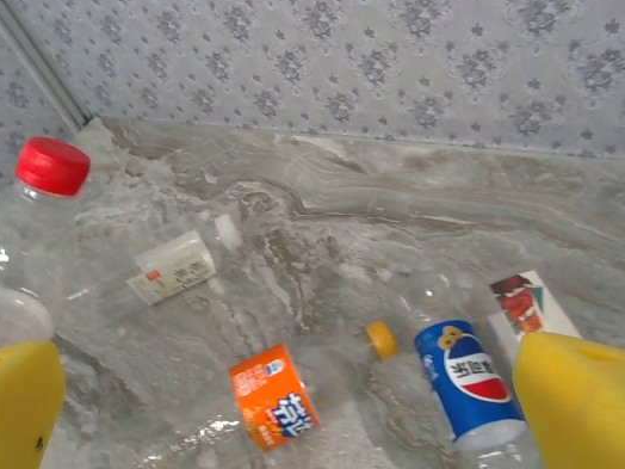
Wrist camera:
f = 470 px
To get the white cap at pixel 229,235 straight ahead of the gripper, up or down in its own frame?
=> down
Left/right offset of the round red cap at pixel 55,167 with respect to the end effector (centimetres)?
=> left: 10.8
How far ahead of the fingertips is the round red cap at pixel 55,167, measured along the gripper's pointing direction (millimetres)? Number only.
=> 132
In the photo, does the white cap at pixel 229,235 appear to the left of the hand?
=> Yes
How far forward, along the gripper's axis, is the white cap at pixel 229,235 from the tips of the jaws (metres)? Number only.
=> 0.362
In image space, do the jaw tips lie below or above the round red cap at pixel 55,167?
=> Below
